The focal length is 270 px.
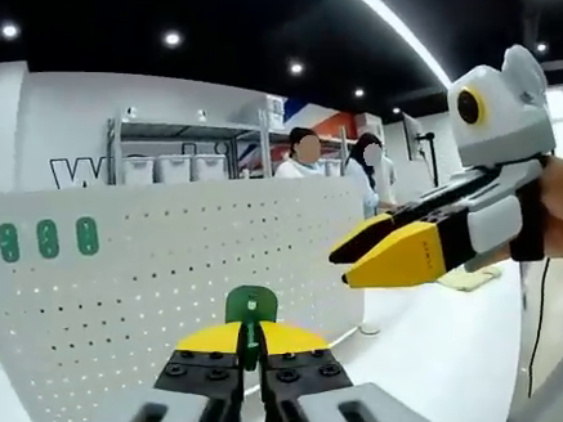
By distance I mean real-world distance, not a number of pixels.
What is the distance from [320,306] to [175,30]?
287.9 cm

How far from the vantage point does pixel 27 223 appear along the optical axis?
0.20 m

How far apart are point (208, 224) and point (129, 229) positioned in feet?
0.36

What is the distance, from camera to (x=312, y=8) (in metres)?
2.25

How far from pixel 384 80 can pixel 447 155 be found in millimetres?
2206

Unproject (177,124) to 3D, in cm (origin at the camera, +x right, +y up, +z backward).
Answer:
(-90.2, 76.0, -216.9)

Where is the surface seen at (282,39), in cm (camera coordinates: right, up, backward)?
(7.3, 201.7, -276.1)

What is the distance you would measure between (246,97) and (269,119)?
0.79m

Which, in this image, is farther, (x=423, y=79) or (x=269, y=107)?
(x=423, y=79)

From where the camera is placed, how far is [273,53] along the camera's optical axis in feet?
9.86

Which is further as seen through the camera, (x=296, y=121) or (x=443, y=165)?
(x=443, y=165)

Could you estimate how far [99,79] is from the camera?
2101 millimetres

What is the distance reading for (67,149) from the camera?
76.06 inches

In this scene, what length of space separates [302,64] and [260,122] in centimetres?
138.7

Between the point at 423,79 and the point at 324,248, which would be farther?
the point at 423,79

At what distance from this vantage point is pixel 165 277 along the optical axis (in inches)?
12.56

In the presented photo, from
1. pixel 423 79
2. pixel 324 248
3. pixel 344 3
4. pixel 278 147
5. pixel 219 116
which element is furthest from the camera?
pixel 423 79

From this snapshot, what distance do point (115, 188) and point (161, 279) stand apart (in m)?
0.13

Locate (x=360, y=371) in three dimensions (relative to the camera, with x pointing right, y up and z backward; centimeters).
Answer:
(16.1, -30.9, -44.7)

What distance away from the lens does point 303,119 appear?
4145 millimetres

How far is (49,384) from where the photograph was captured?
19.7 centimetres

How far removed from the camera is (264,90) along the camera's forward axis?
11.861ft

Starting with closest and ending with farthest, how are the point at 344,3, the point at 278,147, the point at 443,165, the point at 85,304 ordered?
the point at 85,304, the point at 344,3, the point at 278,147, the point at 443,165
